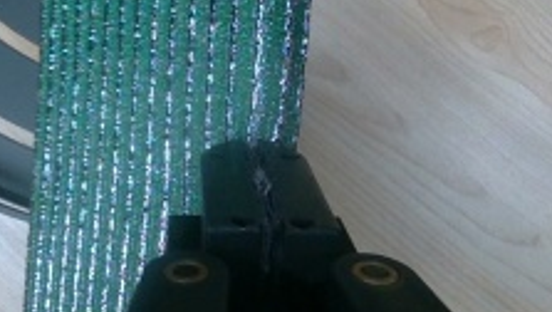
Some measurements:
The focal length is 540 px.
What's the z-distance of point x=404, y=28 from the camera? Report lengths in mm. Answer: 272
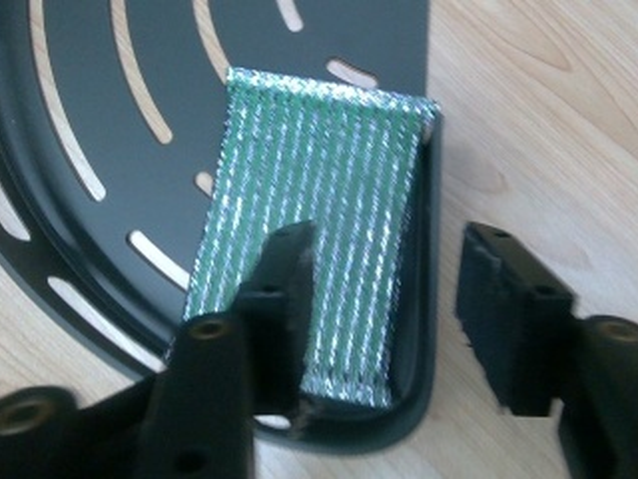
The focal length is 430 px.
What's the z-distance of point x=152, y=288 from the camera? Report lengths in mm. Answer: 199
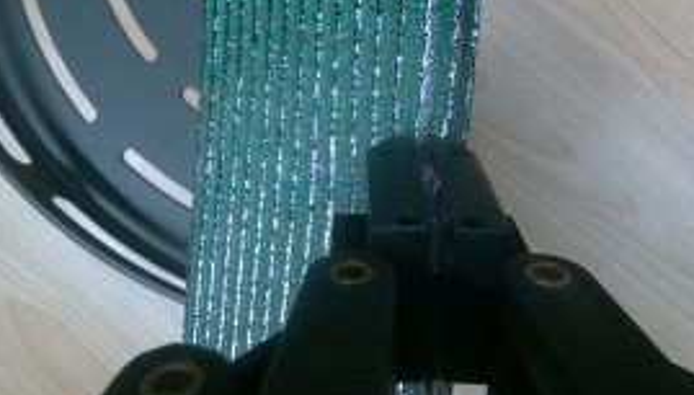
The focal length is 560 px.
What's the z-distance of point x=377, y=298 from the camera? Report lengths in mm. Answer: 70
